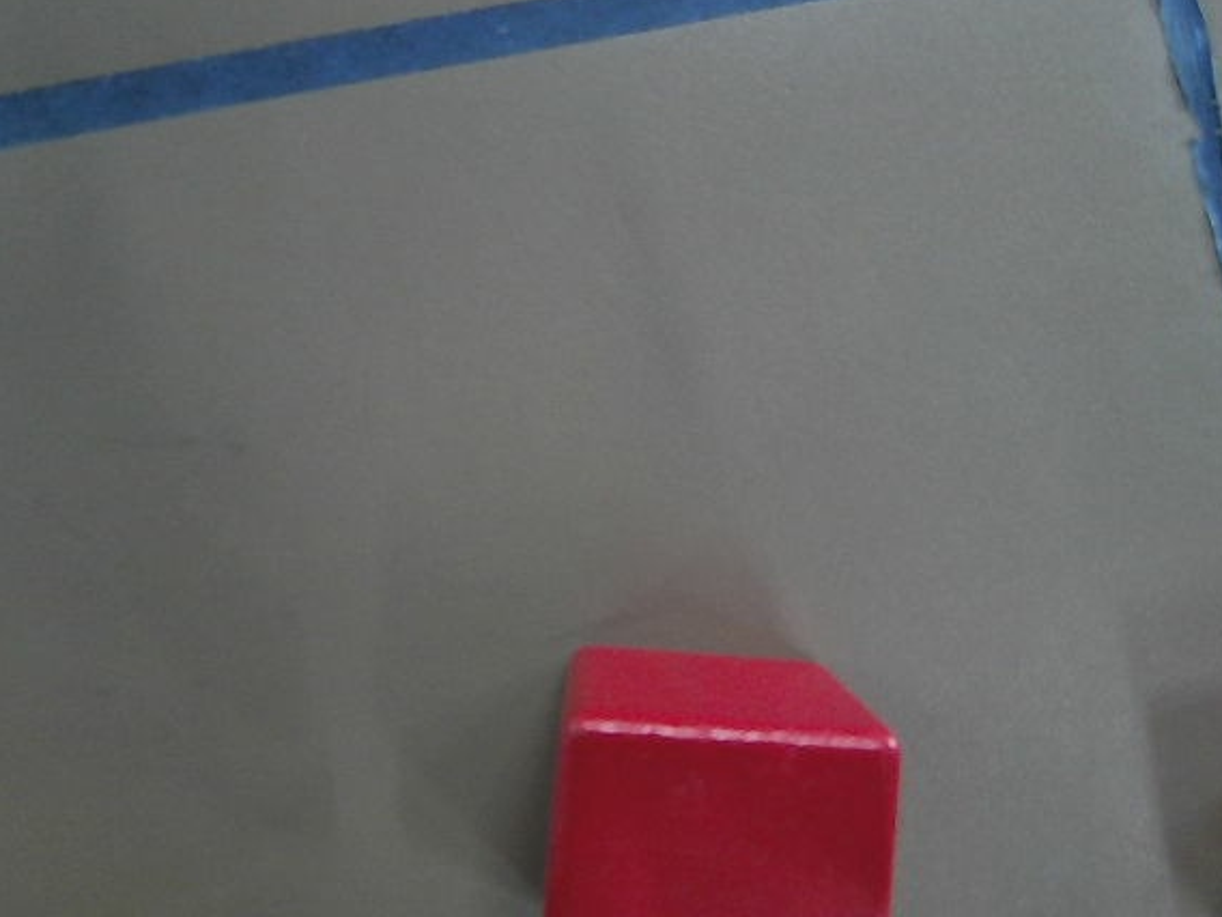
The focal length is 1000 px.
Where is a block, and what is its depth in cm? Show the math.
Location: (728, 788)
Edge pixels: (557, 780), (896, 799)
Size in pixels = √((896 - 557)² + (799 - 780)²) = 340 px
Physical size ≈ 4.9 cm
Depth = focal length · physical size / size in pixels = 1000 · 4.9 / 340 = 14.4 cm
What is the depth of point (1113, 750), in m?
0.200
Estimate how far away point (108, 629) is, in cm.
18.3
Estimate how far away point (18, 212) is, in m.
0.184
